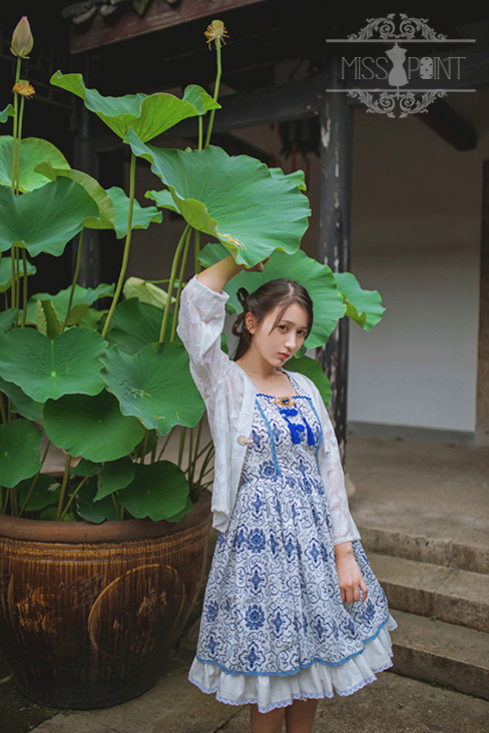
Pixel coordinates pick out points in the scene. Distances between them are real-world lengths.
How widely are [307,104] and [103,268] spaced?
1.91 metres

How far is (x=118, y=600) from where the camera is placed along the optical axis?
1.62 m

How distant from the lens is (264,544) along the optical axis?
132cm

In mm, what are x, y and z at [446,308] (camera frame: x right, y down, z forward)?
(1417, -404, 4430)

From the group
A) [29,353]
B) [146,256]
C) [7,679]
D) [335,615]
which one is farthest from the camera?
[146,256]

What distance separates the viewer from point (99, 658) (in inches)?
65.4

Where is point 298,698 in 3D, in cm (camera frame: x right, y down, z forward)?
(11, 68, 129)

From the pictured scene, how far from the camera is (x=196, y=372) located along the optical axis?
1.33 m

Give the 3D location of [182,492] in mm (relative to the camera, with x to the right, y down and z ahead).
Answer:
(-165, 336, 1686)

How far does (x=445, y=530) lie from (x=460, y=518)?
20 centimetres

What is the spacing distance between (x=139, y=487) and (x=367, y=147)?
3685 millimetres

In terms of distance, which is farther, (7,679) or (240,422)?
(7,679)

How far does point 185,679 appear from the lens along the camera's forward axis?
6.32ft

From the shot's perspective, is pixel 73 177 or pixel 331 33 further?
pixel 331 33

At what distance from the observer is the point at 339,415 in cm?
273

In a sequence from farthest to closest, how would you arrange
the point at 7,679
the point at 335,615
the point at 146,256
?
the point at 146,256, the point at 7,679, the point at 335,615

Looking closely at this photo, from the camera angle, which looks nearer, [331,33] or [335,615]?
[335,615]

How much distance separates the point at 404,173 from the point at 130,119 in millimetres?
3415

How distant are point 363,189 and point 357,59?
201cm

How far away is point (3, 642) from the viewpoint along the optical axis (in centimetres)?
172

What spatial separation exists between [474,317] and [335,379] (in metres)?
2.05

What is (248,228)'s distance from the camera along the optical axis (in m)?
1.50

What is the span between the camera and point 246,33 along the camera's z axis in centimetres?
290
